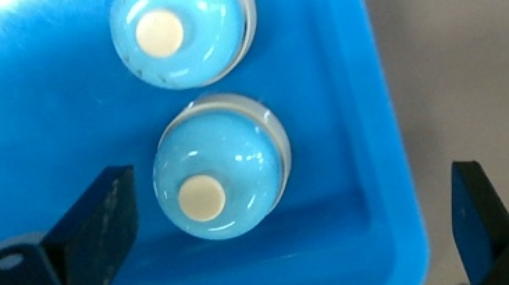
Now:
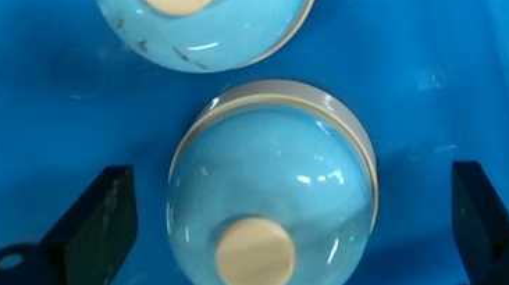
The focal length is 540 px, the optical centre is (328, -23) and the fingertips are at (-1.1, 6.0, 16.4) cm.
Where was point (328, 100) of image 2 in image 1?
[256, 106]
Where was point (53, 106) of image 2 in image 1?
[86, 108]
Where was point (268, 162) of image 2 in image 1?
[214, 144]
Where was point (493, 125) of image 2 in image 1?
[351, 123]
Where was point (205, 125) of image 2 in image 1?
[178, 122]
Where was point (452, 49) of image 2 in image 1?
[332, 74]
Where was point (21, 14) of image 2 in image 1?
[67, 49]
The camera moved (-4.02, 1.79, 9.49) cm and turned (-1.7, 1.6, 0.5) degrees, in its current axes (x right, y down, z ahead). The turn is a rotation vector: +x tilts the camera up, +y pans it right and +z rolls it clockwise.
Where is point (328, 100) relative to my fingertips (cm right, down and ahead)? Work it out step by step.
Match in image 1: (256, 106)
Lens distortion: small
With the camera's turn undone = (256, 106) rotated by (1.7, -1.6, -0.5) degrees = (242, 90)
Parallax in x = 242 - 328 = -86 px
Pixels from centre = 242 - 328 = -86 px
Depth = (focal length * move right - pixels from centre * move ahead) / parallax = (540 * (-4.02) - (-86) * 9.49) / (-86) = (-2170.8 - (-816.14)) / (-86) = -1354.66 / (-86) = 15.8 cm
Right of the camera = (x - centre x) * depth / focal length = (328 - 328) * 15.8 / 540 = 0.0 cm
Down from the camera = (y - centre y) * depth / focal length = (100 - (-23)) * 15.8 / 540 = 3.6 cm
From the fingertips = (right, down, depth) - fingertips = (0.0, 3.6, 15.8) - (-1.1, 6.0, 16.4) = (1.1, -2.4, -0.6) cm
If I closed now, would that point be between the fingertips? no
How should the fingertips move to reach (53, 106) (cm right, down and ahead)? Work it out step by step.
Match in image 1: (86, 108)
Lens distortion: small
With the camera's turn undone = (86, 108) rotated by (1.7, -1.6, -0.5) degrees = (70, 95)
Parallax in x = 70 - 53 = 17 px
Pixels from centre = 70 - 328 = -258 px
Depth = (focal length * move right - pixels from centre * move ahead) / parallax = (540 * (-4.02) - (-258) * 9.49) / 17 = (-2170.8 - (-2448.42)) / 17 = 277.62 / 17 = 16.3 cm
Right of the camera = (x - centre x) * depth / focal length = (53 - 328) * 16.3 / 540 = -8.3 cm
Down from the camera = (y - centre y) * depth / focal length = (106 - (-23)) * 16.3 / 540 = 3.9 cm
From the fingertips = (right, down, depth) - fingertips = (-8.3, 3.9, 16.3) - (-1.1, 6.0, 16.4) = (-7.2, -2.1, -0.1) cm
If I closed now, would that point be between the fingertips? no
